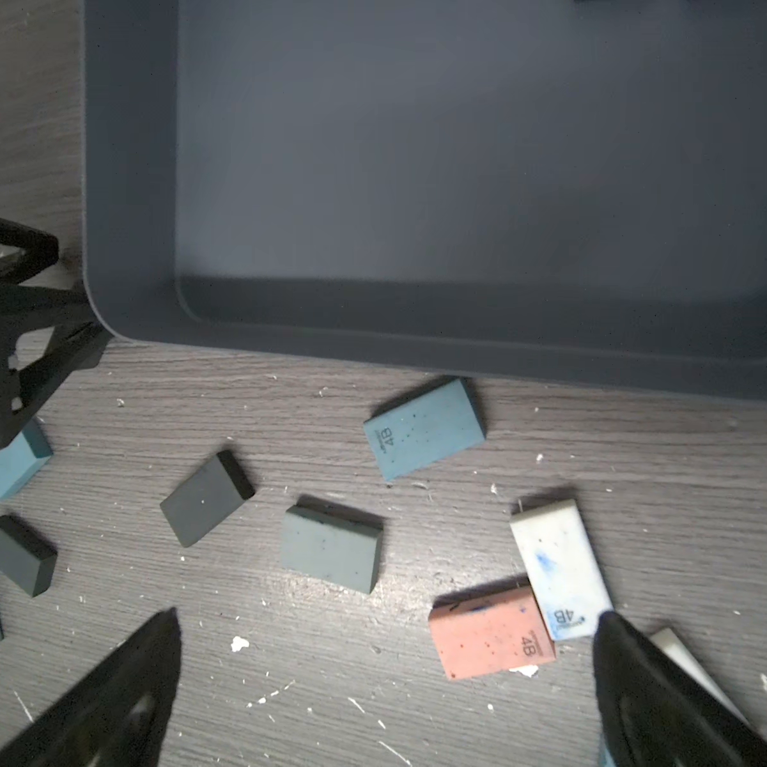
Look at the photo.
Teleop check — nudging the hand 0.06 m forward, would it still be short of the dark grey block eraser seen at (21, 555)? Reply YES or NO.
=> YES
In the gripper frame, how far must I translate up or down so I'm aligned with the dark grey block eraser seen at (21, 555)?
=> down by 0.104 m
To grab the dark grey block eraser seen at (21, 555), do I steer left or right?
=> left
